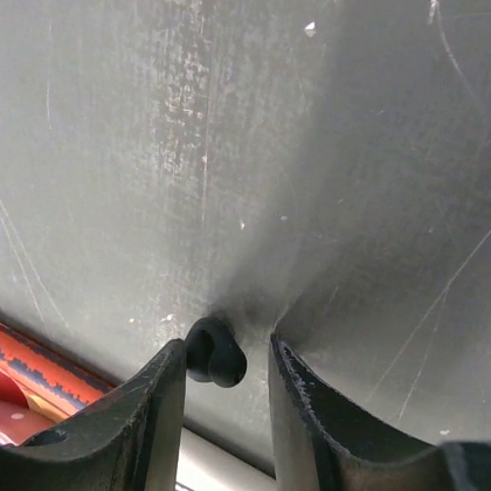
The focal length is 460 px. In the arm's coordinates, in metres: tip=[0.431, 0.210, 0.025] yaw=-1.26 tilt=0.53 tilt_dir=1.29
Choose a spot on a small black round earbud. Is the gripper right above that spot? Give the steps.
Small black round earbud: at (218, 361)
Spot straight below the gripper: (229, 344)
Error right in the picture ≈ -0.002 m
Error up in the picture ≈ -0.006 m
Picture right, in the arm's axes = (cos(yaw), sin(yaw)) = (cos(-1.26), sin(-1.26)) = (0.306, -0.952)
Picture up, in the arm's axes = (-sin(yaw), cos(yaw)) = (0.952, 0.306)
Move = error right * picture right + error up * picture up = -0.002 * (0.306, -0.952) + (-0.006) * (0.952, 0.306) = (-0.006, 0.000) m
New position = tip + move = (0.431, 0.210) + (-0.006, 0.000) = (0.425, 0.210) m
Length of the move = sqrt((-0.006)^2 + 0.000^2) = 0.006 m
Lined up (within 0.02 m)? 0.006 < 0.02, so yes
